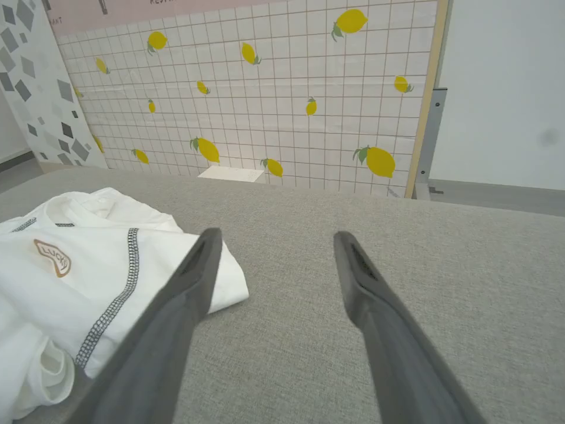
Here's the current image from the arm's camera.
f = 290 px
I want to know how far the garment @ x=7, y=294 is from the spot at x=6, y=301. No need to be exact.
7 millimetres
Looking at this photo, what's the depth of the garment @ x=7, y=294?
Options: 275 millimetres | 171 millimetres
171 millimetres
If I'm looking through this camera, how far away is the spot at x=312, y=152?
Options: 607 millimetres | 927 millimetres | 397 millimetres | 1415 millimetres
927 millimetres
